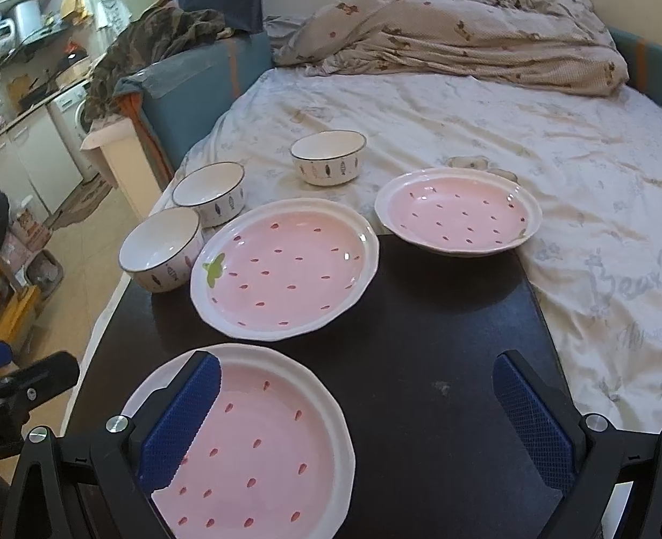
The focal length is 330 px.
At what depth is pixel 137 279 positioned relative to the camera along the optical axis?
31.6cm

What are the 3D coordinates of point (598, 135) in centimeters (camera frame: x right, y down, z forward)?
(51.7, -25.9, 44.9)

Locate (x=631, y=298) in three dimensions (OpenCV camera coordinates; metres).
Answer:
(0.284, 0.031, 0.218)

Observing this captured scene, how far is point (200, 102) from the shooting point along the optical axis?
2.118 feet

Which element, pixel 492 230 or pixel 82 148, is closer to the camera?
pixel 492 230

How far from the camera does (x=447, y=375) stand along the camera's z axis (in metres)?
0.24

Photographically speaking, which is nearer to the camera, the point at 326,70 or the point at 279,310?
the point at 279,310

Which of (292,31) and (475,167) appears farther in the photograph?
(292,31)

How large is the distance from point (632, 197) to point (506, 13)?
808 mm

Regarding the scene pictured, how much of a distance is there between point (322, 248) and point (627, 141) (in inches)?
25.36

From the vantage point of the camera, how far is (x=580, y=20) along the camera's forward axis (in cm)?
66.4

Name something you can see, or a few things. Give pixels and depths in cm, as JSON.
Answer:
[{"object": "white patterned bedsheet", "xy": [611, 224], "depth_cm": 29.3}, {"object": "rumpled duvet", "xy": [454, 34], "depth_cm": 76.0}, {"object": "smaller plate", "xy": [459, 212], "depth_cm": 38.1}]

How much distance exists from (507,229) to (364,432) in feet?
0.88

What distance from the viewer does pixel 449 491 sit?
7.02 inches

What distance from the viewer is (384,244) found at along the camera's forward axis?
0.36 m

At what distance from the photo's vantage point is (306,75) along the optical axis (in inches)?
39.89

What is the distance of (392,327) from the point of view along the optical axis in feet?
0.93

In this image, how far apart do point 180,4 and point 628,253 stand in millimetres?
1210
